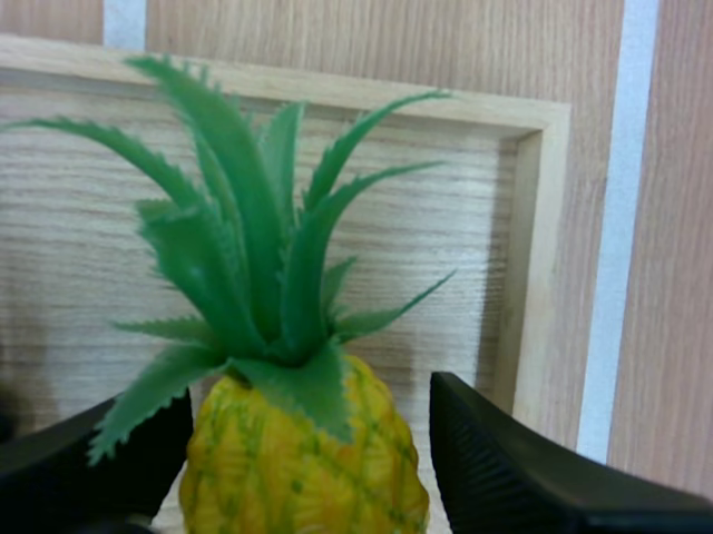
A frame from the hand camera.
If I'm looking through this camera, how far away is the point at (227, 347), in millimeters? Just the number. 88
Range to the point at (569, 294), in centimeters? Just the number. 14.8
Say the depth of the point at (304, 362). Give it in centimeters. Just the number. 8.8
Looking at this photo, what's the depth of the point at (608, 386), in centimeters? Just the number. 15.3
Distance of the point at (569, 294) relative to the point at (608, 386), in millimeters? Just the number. 37
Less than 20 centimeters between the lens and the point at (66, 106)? Yes.
